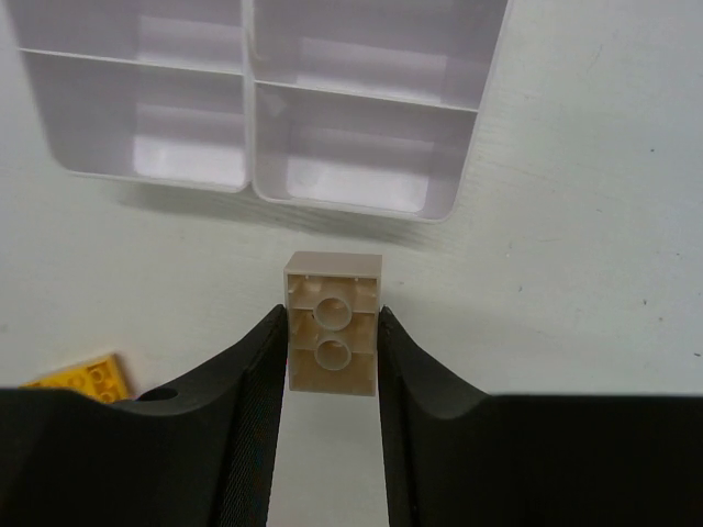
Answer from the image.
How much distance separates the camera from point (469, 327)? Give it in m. Roughly 0.282 m
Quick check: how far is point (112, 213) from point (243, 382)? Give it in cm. Roughly 23.6 cm
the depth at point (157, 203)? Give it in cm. Roughly 27.2 cm
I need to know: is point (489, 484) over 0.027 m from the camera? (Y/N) Y
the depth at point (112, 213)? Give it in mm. Roughly 273 mm
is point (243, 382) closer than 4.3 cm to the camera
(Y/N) N
